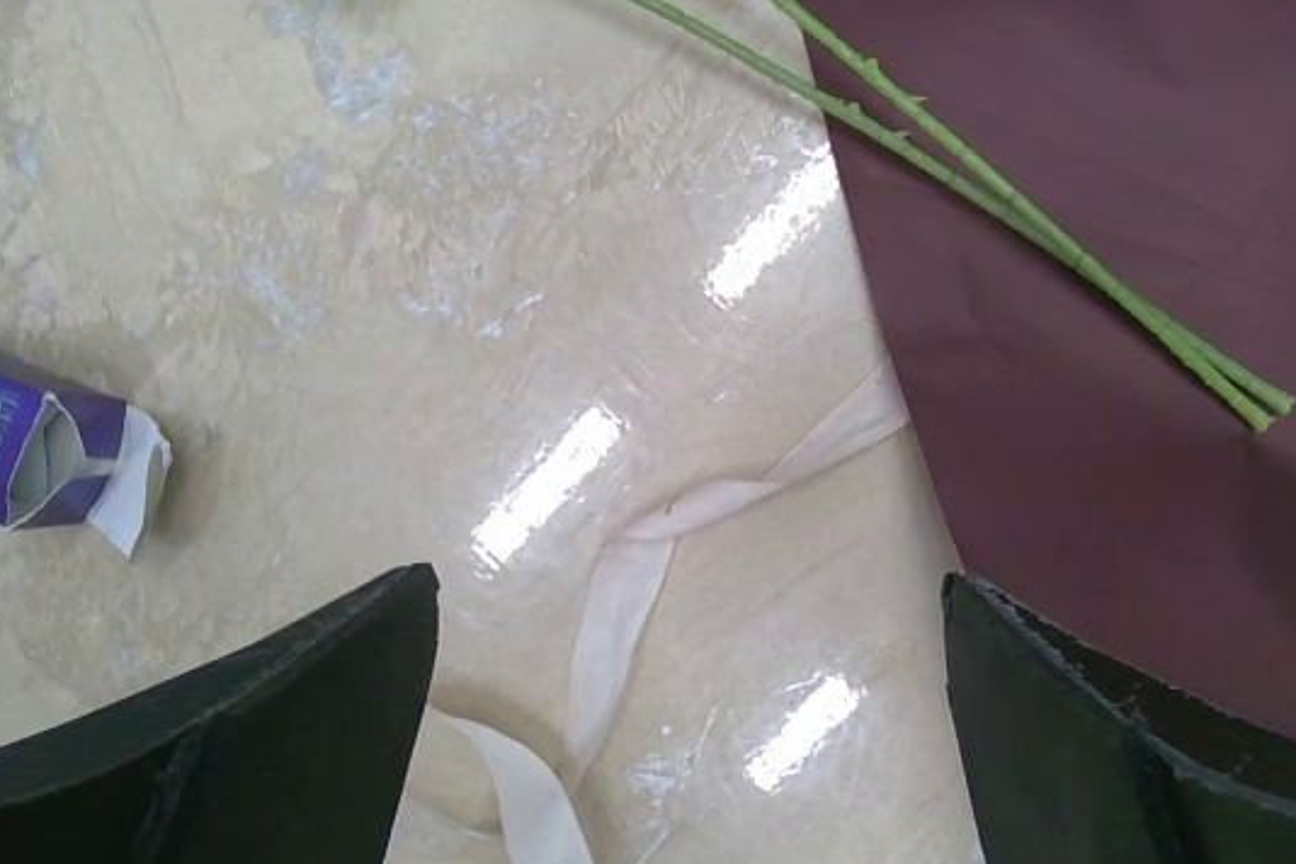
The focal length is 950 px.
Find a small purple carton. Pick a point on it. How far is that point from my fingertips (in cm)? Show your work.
Where the fingertips would meet: at (686, 591), depth ≈ 14.8 cm
Small purple carton: at (47, 452), depth ≈ 30.3 cm
Forward = object depth - fingertip depth = 30.3 - 14.8 = 15.5 cm
Right of the fingertips ≈ -21.6 cm
Down from the fingertips ≈ -1.9 cm
Total distance = sqrt(forward^2 + right^2 + down^2) = sqrt(15.5^2 + (-21.6)^2 + (-1.9)^2) = 26.7 cm
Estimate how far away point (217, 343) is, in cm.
33.7
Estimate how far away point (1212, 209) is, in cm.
32.4
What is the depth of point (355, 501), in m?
0.338
